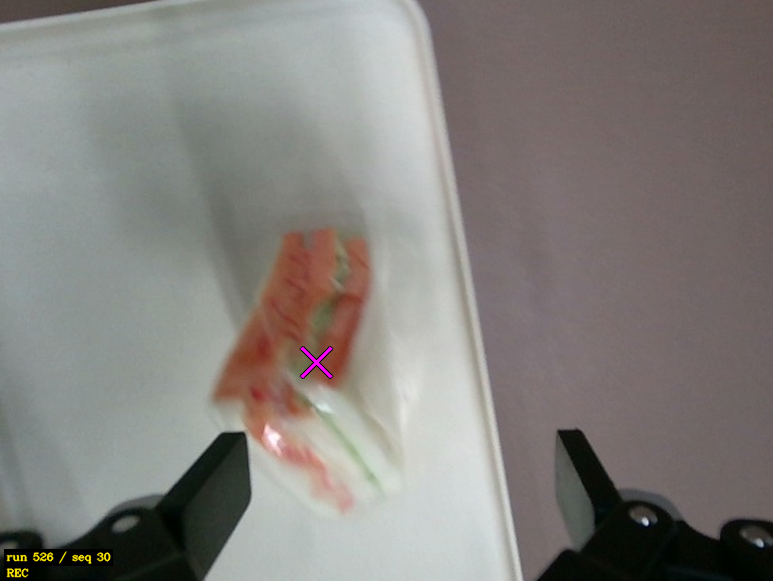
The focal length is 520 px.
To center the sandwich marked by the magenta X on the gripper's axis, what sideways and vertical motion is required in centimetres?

3.6 cm left / 0.9 cm up

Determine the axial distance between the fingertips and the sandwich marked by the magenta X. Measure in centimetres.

3.9 cm

